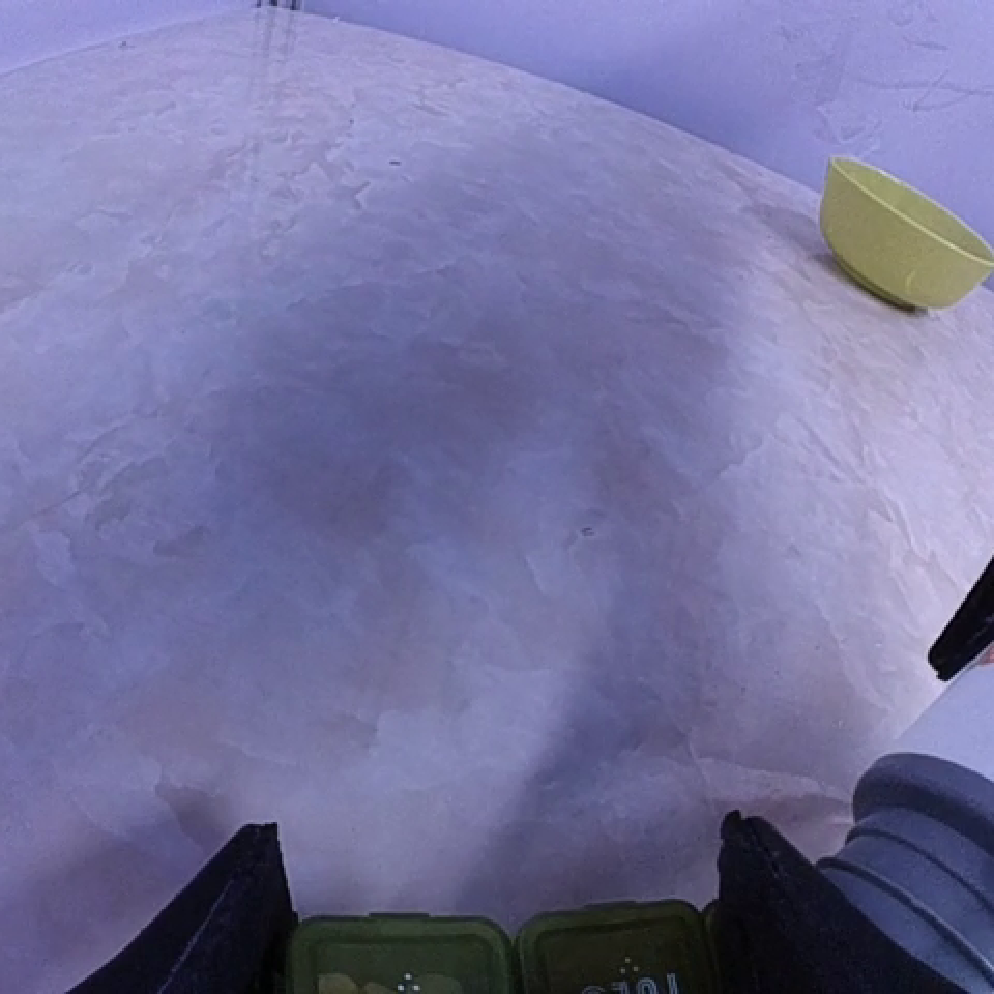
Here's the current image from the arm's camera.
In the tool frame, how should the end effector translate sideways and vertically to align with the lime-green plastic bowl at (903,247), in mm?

Move 205 mm right and 62 mm up.

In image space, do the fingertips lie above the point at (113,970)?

Yes.

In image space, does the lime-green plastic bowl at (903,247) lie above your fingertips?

Yes.

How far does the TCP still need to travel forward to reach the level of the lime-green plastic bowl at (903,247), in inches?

Roughly 10.8 in ahead of the tips.

